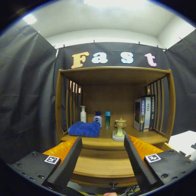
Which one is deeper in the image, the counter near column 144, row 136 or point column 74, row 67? Probably point column 74, row 67.
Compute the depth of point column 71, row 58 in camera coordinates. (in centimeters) 130cm.
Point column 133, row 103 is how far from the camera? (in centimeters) The camera is 70cm from point column 133, row 103.
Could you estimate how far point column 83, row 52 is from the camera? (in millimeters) Approximately 1296mm.
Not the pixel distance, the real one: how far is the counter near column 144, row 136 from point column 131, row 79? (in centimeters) The distance is about 41cm.
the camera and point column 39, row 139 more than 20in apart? yes
